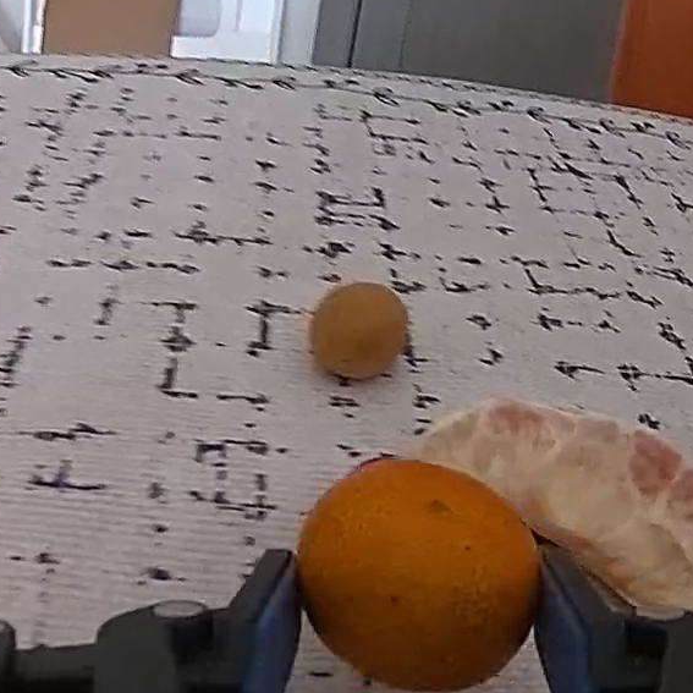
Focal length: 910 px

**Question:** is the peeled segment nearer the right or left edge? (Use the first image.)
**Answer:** right

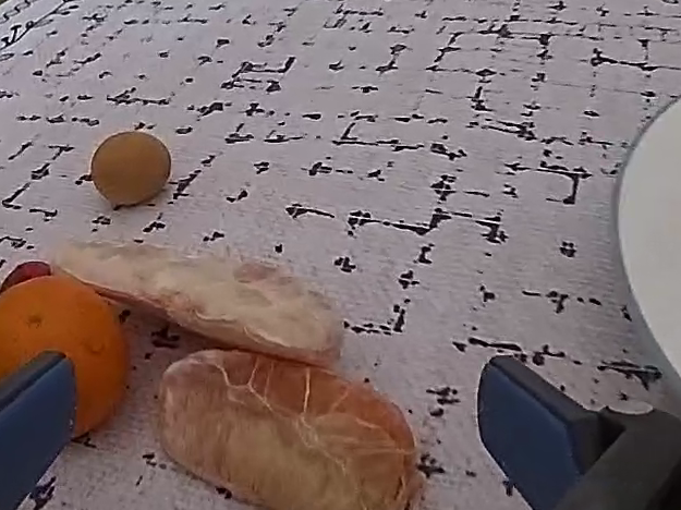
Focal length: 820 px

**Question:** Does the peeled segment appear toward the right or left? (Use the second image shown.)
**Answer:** left

